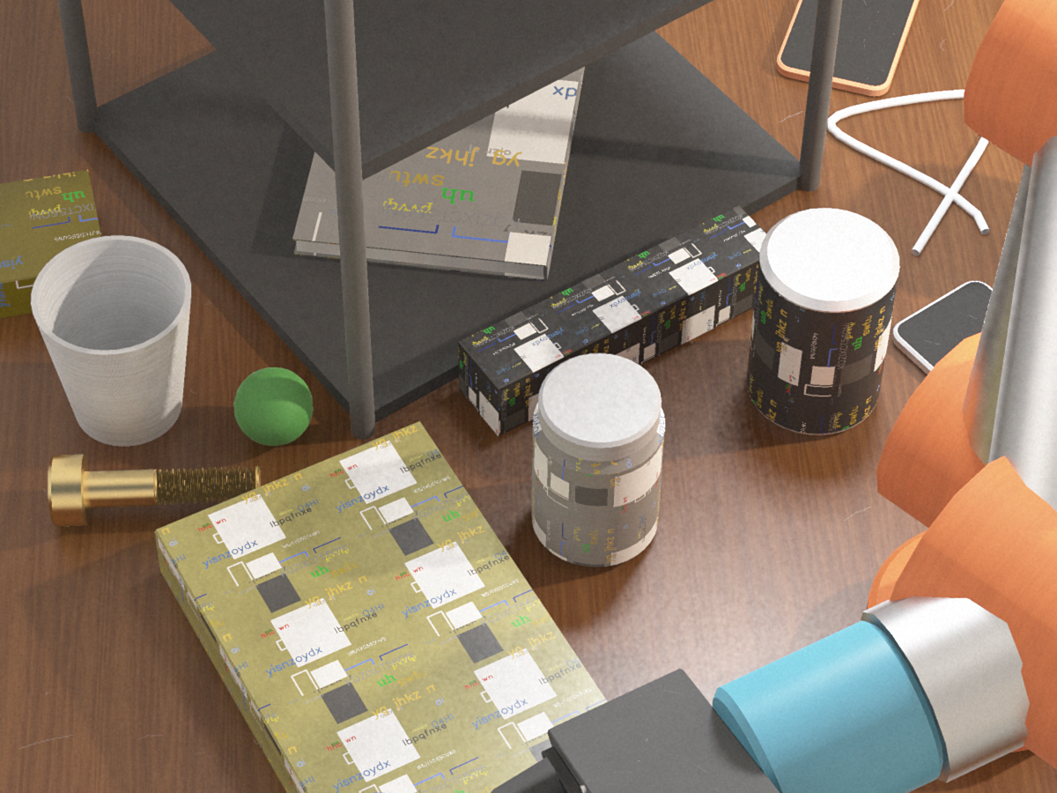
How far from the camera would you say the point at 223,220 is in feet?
5.460

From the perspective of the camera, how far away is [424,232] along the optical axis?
5.387 feet

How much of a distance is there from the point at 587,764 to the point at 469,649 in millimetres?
320

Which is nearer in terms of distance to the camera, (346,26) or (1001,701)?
(1001,701)

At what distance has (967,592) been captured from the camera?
1.111m

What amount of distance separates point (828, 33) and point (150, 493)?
0.453 metres

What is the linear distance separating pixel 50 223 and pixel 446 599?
351mm

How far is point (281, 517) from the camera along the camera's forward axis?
4.905 ft

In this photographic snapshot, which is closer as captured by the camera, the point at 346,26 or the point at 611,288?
the point at 346,26

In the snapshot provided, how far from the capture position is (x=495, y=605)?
1.460 m

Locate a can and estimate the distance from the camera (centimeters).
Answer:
(821, 320), 150.2 centimeters

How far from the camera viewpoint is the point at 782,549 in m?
1.529

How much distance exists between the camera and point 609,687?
1.472 metres

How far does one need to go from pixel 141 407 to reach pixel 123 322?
6.4 centimetres

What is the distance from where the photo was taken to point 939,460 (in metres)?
1.343

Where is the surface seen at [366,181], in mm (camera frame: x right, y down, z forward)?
(-94, -124, 1667)

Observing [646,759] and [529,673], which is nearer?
[646,759]

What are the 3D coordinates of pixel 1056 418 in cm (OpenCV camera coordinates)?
(20.8, 0.8, 113.0)
